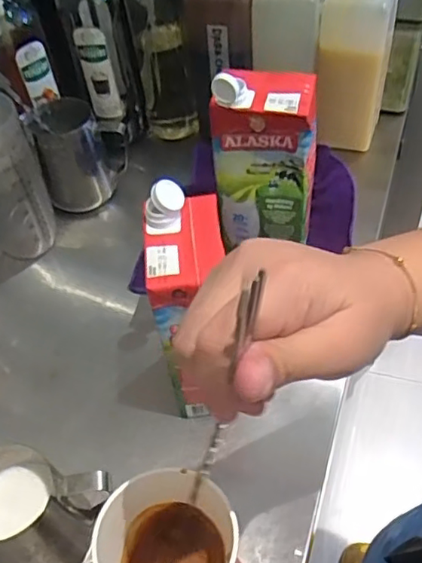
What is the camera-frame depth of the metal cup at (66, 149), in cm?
73.2
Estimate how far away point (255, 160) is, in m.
0.561
